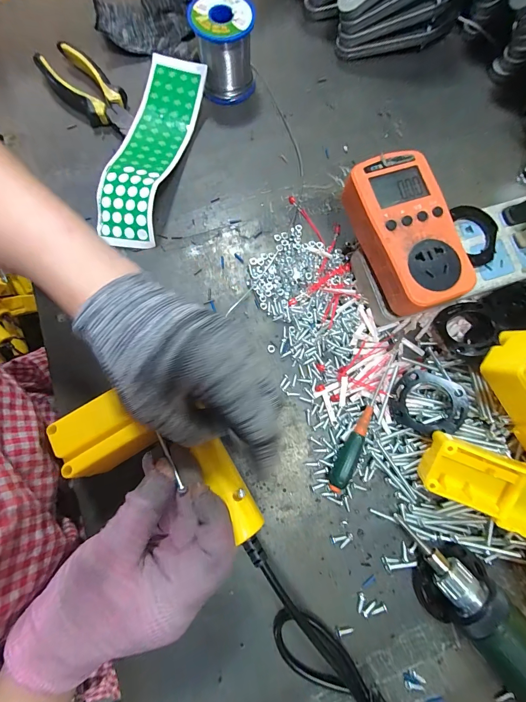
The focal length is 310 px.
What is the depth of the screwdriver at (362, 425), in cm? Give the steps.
Edges: (402, 336), (333, 492)
Real span parallel to the image plane ≈ 15.0 cm
Span in the image = sqrt((402 - 333)^2 + (492 - 336)^2) = 171 px
Depth = focal length * real span / span in the image = 310 * 15.0 / 171 = 27.2 cm
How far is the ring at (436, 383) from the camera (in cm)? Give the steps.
Edges: (389, 403), (469, 403)
Real span parallel to the image plane ≈ 6.8 cm
Span in the image = 469 - 389 = 80 px
Depth = focal length * real span / span in the image = 310 * 6.8 / 80 = 26.4 cm
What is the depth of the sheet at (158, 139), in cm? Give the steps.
Edges: (179, 59), (115, 247)
Real span parallel to the image plane ≈ 20.8 cm
Span in the image = sqrt((179 - 115)^2 + (247 - 59)^2) = 199 px
Depth = focal length * real span / span in the image = 310 * 20.8 / 199 = 32.4 cm
